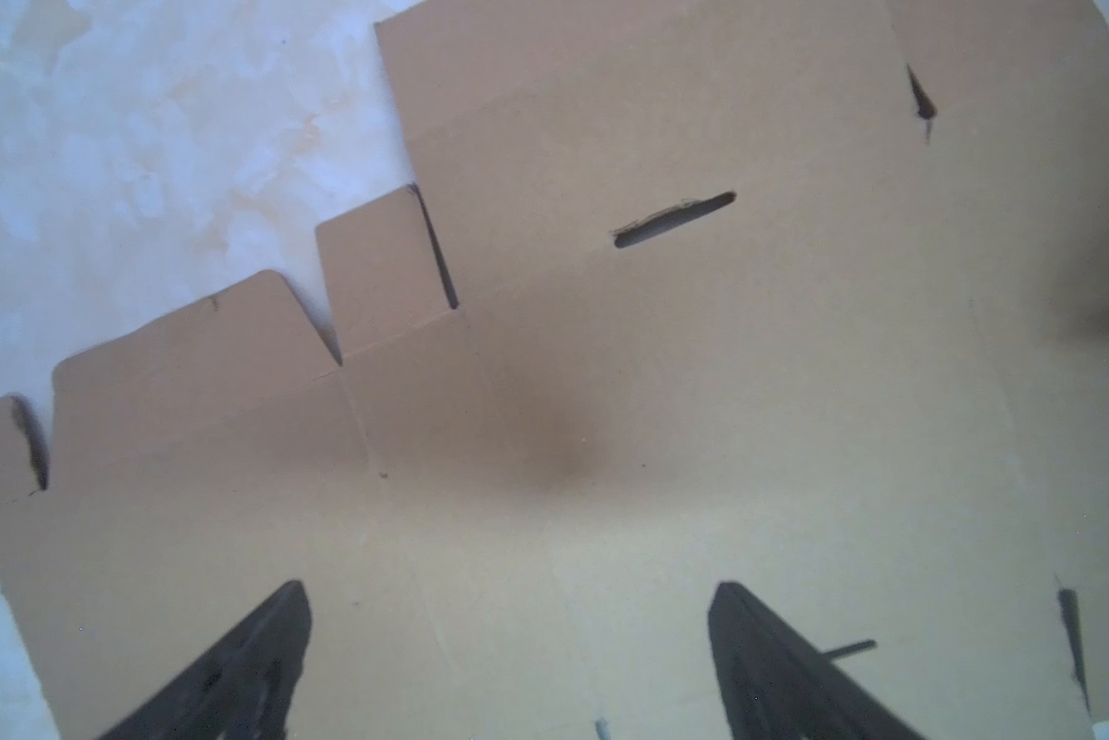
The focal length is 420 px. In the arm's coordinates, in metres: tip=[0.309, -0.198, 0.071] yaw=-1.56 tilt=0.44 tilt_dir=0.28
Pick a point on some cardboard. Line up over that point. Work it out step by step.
Cardboard: at (780, 399)
Where the gripper would land: (525, 503)
Error right in the image ≈ 0.090 m
Error up in the image ≈ 0.038 m
Image right, in the arm's axes = (cos(yaw), sin(yaw)) = (cos(-1.56), sin(-1.56)) = (0.011, -1.000)
Image up, in the arm's axes = (-sin(yaw), cos(yaw)) = (1.000, 0.011)
Move = error right × image right + error up × image up = 0.090 × (0.011, -1.000) + 0.038 × (1.000, 0.011) = (0.039, -0.090) m
Goal = tip + move = (0.309, -0.198) + (0.039, -0.090) = (0.348, -0.288) m
Distance to move = √(0.039² + (-0.090)²) = 0.098 m
Lined up before the move (within 0.02 m)? 0.098 ≥ 0.02, so no
